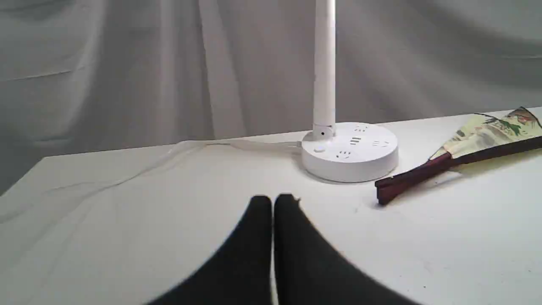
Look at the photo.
depth order the fan seen at <461, 154> vs the surface at <517, 64> - farther: the surface at <517, 64>
depth order the surface at <178, 55> vs the surface at <499, 176> - farther: the surface at <178, 55>
the surface at <123, 142> depth (from camera): 5.1 feet
camera range to the surface at <431, 38>: 4.8 feet
depth at the surface at <388, 34>: 4.8 feet
the surface at <530, 45> z distance from camera: 4.7 feet
